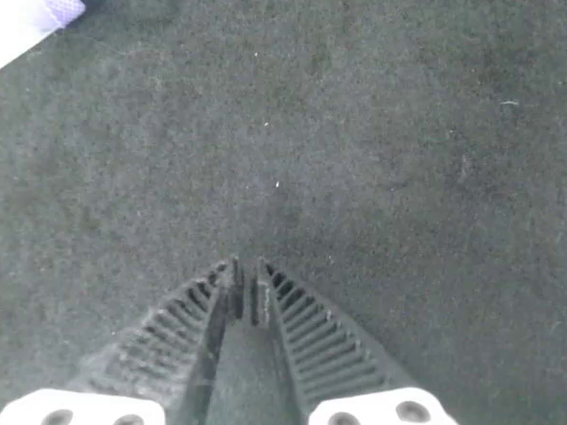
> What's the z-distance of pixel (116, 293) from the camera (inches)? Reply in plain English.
Roughly 5.3 in from the viewpoint.
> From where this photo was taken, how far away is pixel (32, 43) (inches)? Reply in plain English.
It's roughly 5.6 in from the lens.
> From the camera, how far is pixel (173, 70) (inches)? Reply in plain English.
Maybe 5.7 in.
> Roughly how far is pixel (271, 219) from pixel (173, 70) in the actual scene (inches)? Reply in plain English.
Roughly 2.4 in.
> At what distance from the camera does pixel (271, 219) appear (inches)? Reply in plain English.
It's about 5.7 in away.
